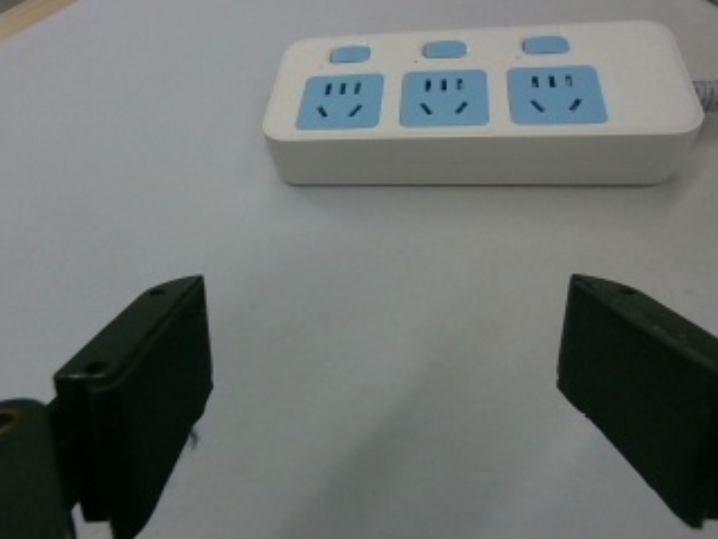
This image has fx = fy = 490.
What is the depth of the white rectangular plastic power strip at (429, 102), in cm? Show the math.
True size ≈ 16.7 cm
Edge pixels: (270, 102), (698, 102)
Size in the image = 698 - 270 = 428 px
Distance from the camera = focal length × true size / size in the image = 490 × 16.7 / 428 = 19.1 cm
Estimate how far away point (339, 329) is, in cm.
17.9
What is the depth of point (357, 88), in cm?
20.7
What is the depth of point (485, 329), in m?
0.17
